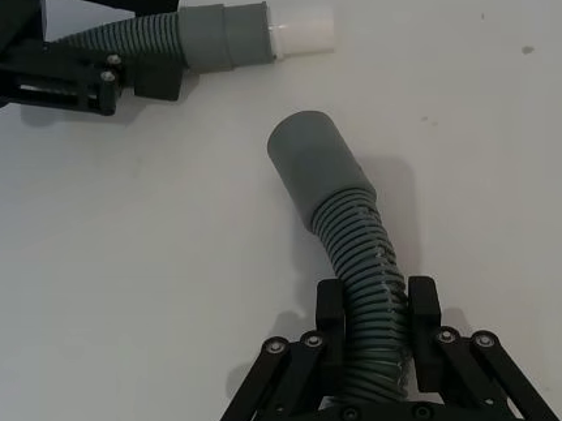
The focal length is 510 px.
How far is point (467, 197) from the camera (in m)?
0.18
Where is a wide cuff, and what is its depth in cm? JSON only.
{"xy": [310, 157], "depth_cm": 17.9}
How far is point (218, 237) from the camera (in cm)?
18.2
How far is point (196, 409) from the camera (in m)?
0.16
